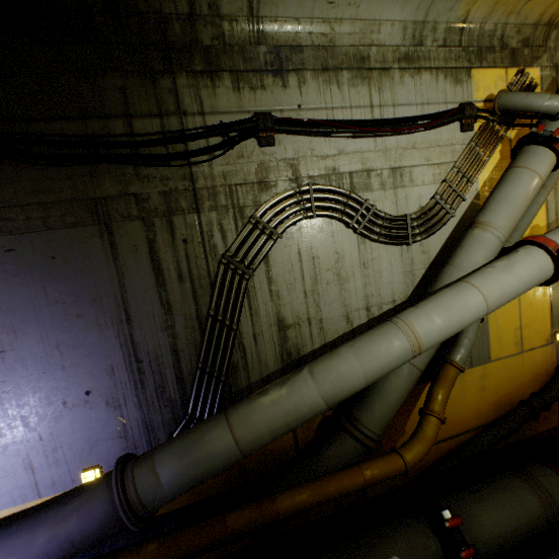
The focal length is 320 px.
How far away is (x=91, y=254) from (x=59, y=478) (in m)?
2.59

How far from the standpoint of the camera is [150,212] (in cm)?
379

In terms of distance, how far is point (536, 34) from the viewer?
4.70 metres

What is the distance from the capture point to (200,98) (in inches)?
149

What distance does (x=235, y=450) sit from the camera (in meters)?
3.00

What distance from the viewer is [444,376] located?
4108mm

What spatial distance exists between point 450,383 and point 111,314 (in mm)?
4218

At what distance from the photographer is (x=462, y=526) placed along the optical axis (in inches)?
152

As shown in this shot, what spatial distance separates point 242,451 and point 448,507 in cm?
267

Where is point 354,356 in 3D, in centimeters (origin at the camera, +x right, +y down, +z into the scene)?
(77, 79, 327)

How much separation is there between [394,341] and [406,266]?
1.67 meters

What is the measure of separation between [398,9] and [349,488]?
5.76 m

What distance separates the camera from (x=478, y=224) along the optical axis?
417 centimetres

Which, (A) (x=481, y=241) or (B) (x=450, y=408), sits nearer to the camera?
(A) (x=481, y=241)

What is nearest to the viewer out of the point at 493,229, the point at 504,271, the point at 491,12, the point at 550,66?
the point at 504,271

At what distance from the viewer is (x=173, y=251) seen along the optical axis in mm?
3884

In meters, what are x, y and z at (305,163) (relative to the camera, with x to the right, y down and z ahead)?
(0.34, -1.49, 4.14)

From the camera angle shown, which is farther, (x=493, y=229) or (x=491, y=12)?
(x=491, y=12)

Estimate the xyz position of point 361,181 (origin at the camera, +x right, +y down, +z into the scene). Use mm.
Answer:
(1110, -1323, 4330)

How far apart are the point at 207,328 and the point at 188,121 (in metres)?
2.44

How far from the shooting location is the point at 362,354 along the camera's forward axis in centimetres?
328

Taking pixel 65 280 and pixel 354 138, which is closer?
pixel 65 280

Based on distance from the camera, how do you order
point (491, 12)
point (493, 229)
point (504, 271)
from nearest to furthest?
point (504, 271), point (493, 229), point (491, 12)
